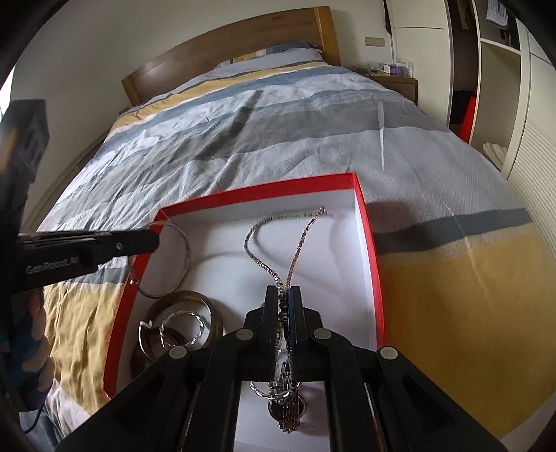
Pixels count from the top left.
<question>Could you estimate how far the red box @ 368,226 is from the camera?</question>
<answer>124 millimetres.</answer>
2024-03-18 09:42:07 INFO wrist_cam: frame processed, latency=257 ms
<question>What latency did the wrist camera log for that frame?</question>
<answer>257 ms</answer>
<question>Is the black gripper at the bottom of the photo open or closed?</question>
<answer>It looks nearly closed.</answer>
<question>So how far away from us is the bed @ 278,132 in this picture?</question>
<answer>324 millimetres.</answer>
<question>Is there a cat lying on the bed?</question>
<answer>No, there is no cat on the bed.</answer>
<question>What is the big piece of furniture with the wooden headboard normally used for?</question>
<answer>It is a bed, normally used for sleeping and resting.</answer>
